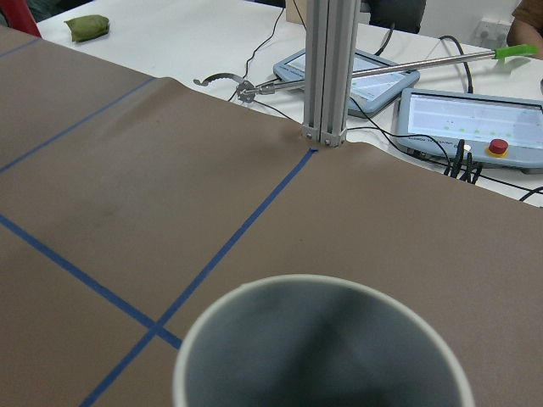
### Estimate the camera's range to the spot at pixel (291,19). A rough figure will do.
1235 millimeters.

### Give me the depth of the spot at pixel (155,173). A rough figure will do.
Estimated at 598 millimeters.

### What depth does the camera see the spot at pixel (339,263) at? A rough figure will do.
The camera is 473 millimeters from the spot at pixel (339,263).

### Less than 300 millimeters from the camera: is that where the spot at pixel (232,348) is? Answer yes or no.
yes

